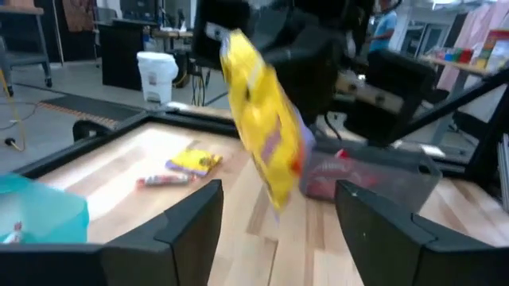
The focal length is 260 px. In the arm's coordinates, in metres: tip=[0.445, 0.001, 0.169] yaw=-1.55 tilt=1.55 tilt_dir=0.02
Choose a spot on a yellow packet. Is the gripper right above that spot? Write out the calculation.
Yellow packet: pixel (195, 161)
Spot straight below the gripper: (280, 190)
Error right in the image ≈ -0.101 m
Error up in the image ≈ 0.308 m
Image right, in the arm's axes = (cos(yaw), sin(yaw)) = (cos(-1.55), sin(-1.55)) = (0.021, -1.000)
Image up, in the arm's axes = (-sin(yaw), cos(yaw)) = (1.000, 0.021)
Move = error right * image right + error up * image up = -0.101 * (0.021, -1.000) + 0.308 * (1.000, 0.021) = (0.306, 0.107) m
Target = tip + move = (0.445, 0.001) + (0.306, 0.107) = (0.751, 0.108) m
Length of the move = sqrt(0.306^2 + 0.107^2) = 0.324 m
Lined up (within 0.02 m)? 0.324 >= 0.02, so no
